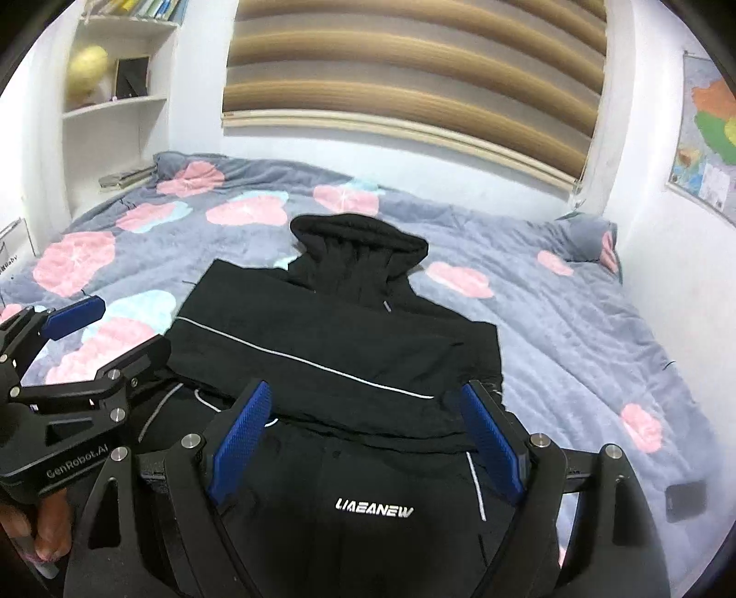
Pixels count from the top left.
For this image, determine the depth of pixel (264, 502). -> approximately 18.8 centimetres
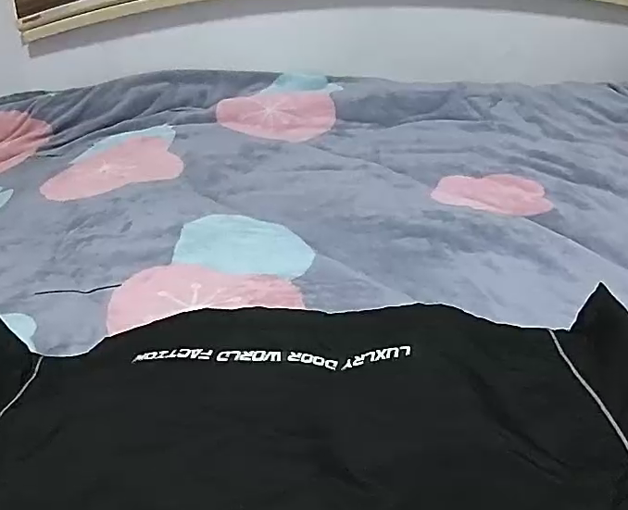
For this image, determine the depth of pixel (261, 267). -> approximately 58.3 centimetres
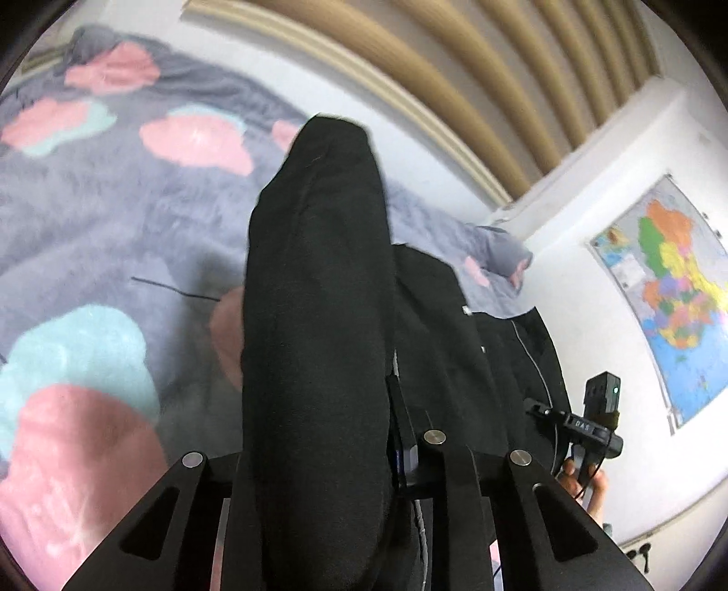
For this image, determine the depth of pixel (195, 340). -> approximately 23.2 centimetres
